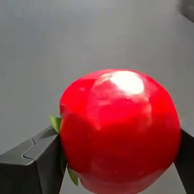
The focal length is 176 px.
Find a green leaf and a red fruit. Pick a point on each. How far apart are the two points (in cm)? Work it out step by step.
Green leaf: at (56, 123), depth ≈ 8.6 cm
Red fruit: at (120, 132), depth ≈ 7.0 cm
Offset in the image plane ≈ 3.0 cm
Depth offset = 8.6 - 7.0 = 1.6 cm
Straight-line distance = sqrt(offset in the image plane^2 + depth offset^2) = sqrt(3.0^2 + 1.6^2) = 3.4 cm
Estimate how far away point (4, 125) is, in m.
0.208
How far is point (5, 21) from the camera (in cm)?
27.2
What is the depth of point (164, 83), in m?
0.199
